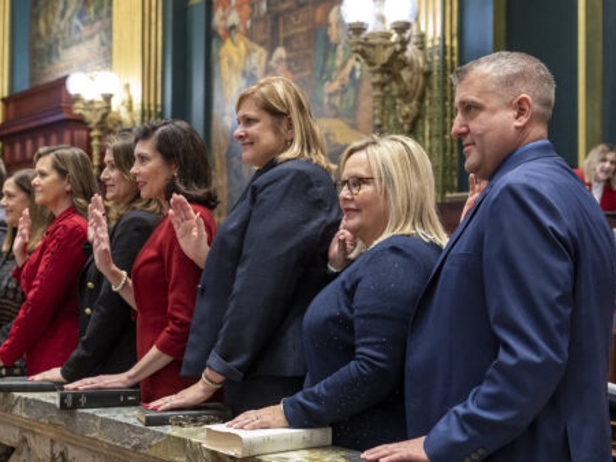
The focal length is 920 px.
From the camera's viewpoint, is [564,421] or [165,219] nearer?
[564,421]

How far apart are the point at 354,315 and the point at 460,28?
560 cm

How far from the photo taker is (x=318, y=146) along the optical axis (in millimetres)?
2793

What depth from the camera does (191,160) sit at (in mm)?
3205

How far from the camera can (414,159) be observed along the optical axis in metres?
2.30

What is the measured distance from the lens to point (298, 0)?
910cm

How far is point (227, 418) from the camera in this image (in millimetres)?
2634

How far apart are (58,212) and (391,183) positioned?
2.13 m

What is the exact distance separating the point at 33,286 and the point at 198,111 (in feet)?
22.4

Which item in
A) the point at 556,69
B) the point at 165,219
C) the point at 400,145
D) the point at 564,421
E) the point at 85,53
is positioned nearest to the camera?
the point at 564,421

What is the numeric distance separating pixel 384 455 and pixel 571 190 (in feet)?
2.13

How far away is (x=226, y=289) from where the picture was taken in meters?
2.69

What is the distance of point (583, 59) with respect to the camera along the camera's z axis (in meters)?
8.03

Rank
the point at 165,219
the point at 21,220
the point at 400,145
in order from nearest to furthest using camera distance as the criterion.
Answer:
1. the point at 400,145
2. the point at 165,219
3. the point at 21,220

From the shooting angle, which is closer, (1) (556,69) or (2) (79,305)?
(2) (79,305)

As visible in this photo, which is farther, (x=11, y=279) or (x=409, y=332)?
(x=11, y=279)

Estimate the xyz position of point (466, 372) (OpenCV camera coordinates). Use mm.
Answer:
(317, 282, 1831)

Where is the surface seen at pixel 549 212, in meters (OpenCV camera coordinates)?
(0.46, -0.04, 1.75)

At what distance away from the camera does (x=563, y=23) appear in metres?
8.03

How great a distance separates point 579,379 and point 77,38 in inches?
447

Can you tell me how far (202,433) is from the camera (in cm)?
248

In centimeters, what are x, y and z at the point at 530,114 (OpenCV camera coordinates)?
(46, -24, 191)

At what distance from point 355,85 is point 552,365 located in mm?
6862
